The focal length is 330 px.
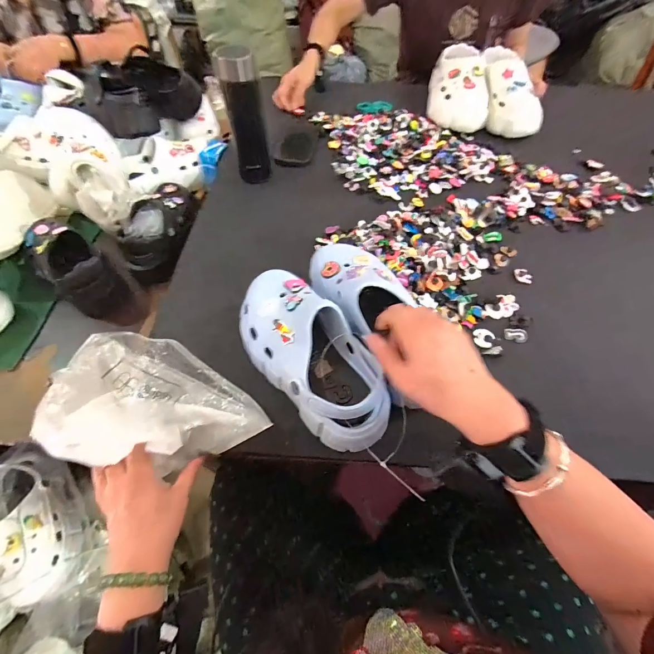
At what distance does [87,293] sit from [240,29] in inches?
75.24

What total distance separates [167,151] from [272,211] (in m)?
0.320

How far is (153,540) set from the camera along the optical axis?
33.3cm

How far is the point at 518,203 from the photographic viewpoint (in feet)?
1.993

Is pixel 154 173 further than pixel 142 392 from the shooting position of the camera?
Yes

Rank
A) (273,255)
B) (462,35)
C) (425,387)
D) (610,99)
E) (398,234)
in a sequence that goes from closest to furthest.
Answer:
(425,387)
(398,234)
(273,255)
(462,35)
(610,99)

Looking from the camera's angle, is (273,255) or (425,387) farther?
(273,255)

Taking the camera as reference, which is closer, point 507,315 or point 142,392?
point 142,392

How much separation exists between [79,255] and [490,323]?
0.719 meters

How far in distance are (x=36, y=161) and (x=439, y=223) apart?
0.928 meters

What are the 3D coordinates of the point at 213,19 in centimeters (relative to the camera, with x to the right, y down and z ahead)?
(-61.7, -167.2, 180.5)

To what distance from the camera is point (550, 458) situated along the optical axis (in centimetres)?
27.1

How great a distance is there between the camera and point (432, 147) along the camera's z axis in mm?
712

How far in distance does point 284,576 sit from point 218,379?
0.297 meters

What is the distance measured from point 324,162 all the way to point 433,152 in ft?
0.759

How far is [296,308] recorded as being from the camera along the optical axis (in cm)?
39.2

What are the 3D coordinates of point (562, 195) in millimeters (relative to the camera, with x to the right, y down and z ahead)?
(460, -257, 646)

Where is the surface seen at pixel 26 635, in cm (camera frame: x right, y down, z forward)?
(-48.5, 49.9, 53.6)

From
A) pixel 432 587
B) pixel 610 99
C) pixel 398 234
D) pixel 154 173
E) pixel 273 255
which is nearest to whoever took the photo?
pixel 432 587

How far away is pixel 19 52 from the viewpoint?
84.4cm

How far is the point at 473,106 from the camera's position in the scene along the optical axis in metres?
0.721

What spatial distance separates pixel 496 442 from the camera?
28.1 centimetres

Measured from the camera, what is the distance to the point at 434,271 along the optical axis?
0.511 m
